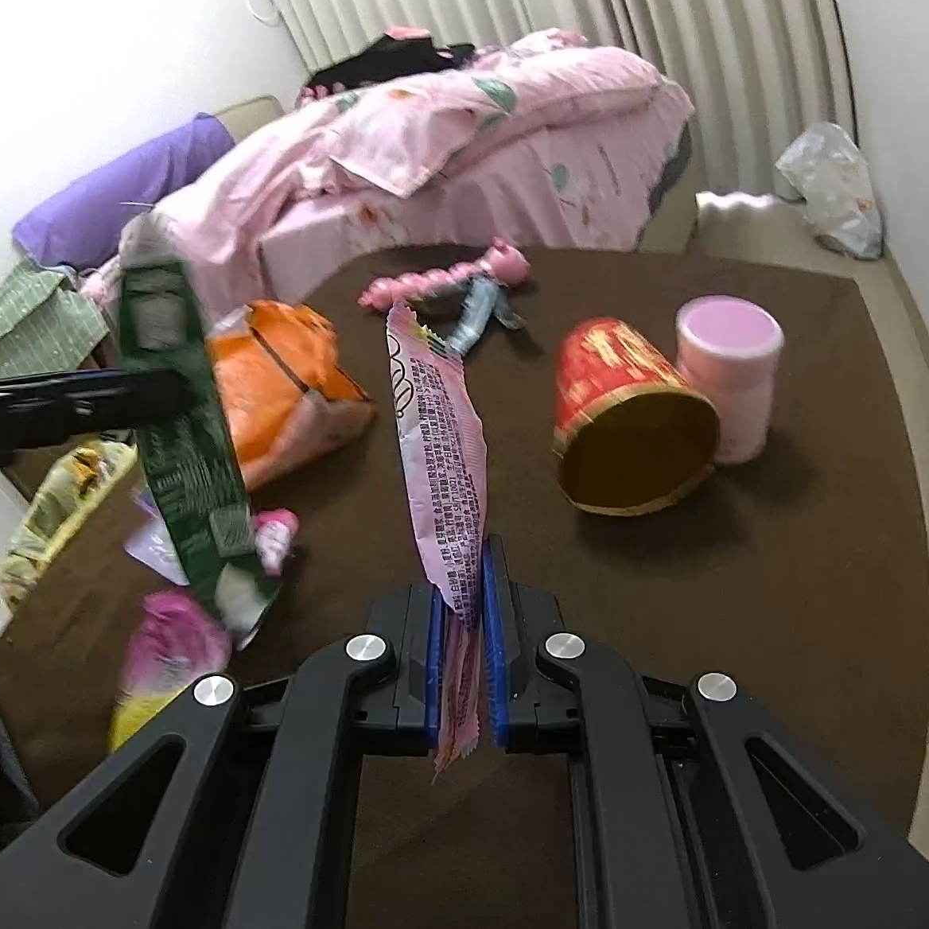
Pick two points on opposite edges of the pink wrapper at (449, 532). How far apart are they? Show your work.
Actual span ≈ 1.6 cm
Opposite edges: (415, 537), (483, 529)
Span in pixels = √((483 - 415)² + (537 - 529)²) = 68 px
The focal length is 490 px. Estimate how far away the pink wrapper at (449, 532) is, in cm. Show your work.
Depth = focal length × actual span / span in pixels = 490 × 1.6 / 68 = 11.5 cm
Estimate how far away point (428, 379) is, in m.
0.116
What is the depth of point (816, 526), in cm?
17.8
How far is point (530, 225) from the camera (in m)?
0.513
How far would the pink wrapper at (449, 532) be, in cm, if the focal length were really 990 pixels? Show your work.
Depth = focal length × actual span / span in pixels = 990 × 1.6 / 68 = 23.3 cm
